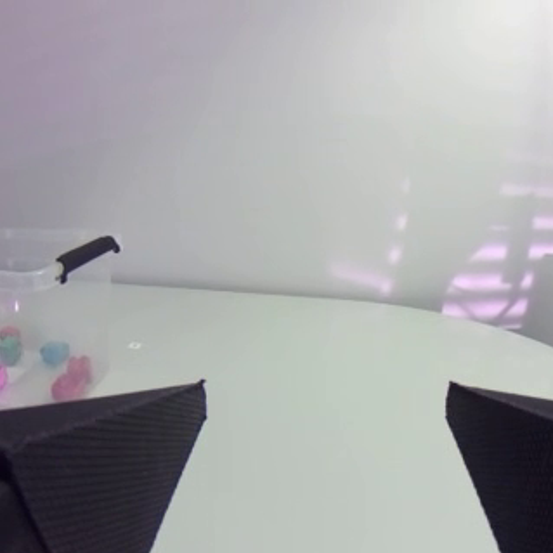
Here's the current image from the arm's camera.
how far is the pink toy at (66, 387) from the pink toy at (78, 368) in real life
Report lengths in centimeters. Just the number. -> 2.9
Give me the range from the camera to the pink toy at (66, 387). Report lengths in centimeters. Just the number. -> 36.6
